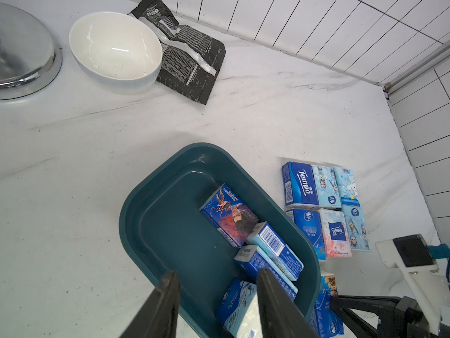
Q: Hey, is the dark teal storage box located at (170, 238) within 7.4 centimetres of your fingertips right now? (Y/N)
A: N
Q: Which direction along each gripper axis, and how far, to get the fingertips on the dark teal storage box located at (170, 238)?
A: 5.7 centimetres left / 10.8 centimetres down / 12.9 centimetres forward
